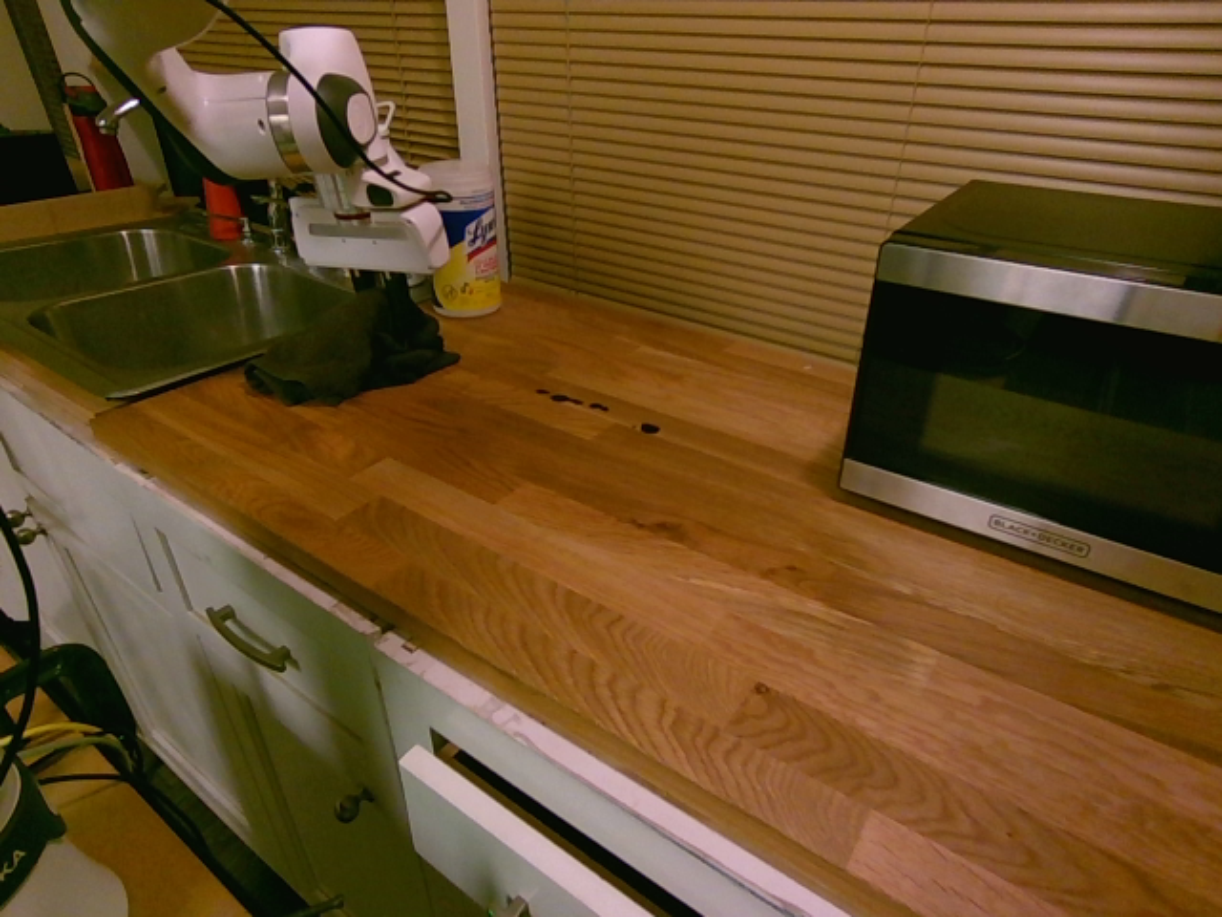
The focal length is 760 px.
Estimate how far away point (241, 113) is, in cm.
69.8
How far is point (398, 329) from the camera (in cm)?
93.9
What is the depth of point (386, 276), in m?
0.900
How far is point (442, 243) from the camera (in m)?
0.863
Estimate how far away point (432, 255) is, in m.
0.850
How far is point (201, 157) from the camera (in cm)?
71.7
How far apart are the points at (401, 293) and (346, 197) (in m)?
0.132
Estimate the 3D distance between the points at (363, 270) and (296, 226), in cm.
9.4
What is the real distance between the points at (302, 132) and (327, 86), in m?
0.048
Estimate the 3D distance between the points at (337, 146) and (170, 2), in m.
0.220
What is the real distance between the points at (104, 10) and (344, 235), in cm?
37.7
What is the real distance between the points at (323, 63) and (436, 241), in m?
0.201
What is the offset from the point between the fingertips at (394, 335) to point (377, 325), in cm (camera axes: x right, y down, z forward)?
-1.8, -1.0, -1.3
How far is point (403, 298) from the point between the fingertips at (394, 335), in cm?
5.6
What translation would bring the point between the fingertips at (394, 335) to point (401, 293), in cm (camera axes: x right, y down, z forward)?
2.1, -4.4, -4.1
